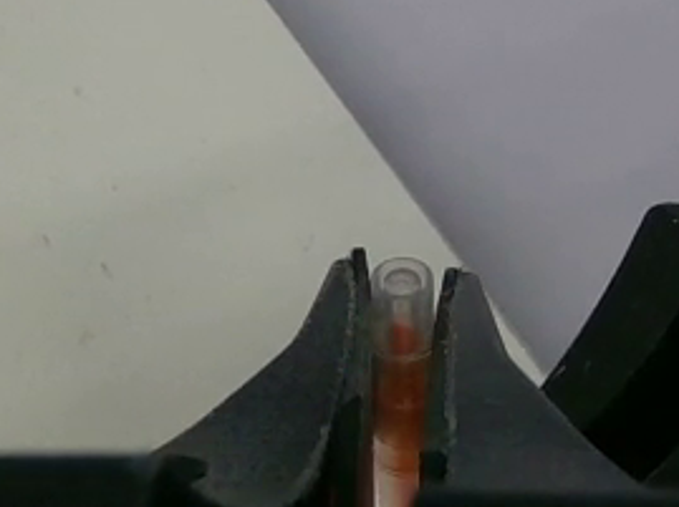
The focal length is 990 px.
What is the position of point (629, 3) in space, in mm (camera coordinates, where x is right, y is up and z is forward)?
(201, 173, 656)

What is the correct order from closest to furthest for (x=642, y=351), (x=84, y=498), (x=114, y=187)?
(x=84, y=498)
(x=642, y=351)
(x=114, y=187)

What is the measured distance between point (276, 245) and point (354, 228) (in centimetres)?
7.2

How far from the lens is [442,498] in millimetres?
35

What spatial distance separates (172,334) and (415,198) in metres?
0.290

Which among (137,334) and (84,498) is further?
(137,334)

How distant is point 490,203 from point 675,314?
621mm

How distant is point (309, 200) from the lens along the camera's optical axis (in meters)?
0.717

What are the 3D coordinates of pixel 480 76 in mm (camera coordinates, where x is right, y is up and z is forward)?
(110, 136, 750)

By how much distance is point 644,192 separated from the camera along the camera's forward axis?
27.30 inches

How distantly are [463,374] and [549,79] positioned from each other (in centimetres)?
64.5

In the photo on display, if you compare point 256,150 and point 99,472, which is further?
point 256,150

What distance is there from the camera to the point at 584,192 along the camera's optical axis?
2.374 feet

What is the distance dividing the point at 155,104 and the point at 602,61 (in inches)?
12.33

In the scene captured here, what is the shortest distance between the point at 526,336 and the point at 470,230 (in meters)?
0.097

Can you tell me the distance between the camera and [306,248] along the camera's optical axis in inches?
27.25

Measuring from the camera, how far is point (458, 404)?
0.092 m

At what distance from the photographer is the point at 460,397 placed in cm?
9.4

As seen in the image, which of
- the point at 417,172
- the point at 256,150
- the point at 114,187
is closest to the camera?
the point at 114,187

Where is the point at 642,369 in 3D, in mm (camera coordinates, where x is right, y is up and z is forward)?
(53, -20, 169)

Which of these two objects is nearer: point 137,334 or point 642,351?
point 642,351

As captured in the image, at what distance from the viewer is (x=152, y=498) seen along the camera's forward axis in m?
0.038

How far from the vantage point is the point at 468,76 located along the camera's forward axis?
0.757 metres
